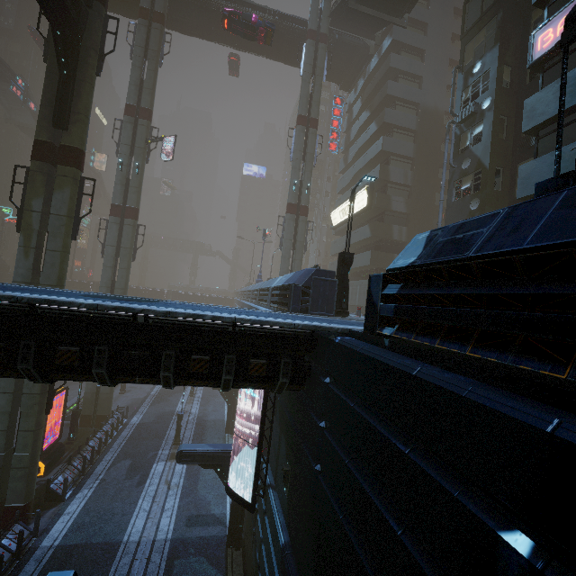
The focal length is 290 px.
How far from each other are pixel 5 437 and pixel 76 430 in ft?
30.0

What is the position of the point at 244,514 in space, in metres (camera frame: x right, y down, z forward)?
(-2.18, 11.30, 14.38)

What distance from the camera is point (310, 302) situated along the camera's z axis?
1230cm

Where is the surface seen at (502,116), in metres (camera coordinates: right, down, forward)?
(12.26, -9.79, 16.45)

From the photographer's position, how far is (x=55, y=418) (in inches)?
1040

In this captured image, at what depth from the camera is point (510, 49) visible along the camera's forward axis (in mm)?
16578

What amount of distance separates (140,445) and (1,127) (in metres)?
77.1

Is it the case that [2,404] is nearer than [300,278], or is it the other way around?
[300,278]

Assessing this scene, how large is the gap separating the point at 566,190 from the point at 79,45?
21499mm

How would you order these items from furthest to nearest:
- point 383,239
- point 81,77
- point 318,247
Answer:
point 318,247 > point 383,239 > point 81,77

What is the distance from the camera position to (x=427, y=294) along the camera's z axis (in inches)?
172

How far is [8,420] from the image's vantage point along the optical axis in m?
14.1

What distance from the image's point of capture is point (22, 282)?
1426cm

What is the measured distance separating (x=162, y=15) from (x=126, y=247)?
70.2ft

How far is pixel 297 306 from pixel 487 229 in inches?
350

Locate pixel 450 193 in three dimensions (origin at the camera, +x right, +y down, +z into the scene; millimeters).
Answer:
(10559, -6171, 18719)

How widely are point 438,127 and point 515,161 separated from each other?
61.2ft

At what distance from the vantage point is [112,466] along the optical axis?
19656mm

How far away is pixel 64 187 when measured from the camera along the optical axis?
1473cm

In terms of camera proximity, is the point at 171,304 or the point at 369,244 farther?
the point at 369,244

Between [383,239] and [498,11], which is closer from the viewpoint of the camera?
[498,11]

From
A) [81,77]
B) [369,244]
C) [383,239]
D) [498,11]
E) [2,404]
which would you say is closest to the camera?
[2,404]

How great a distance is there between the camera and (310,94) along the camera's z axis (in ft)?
95.5
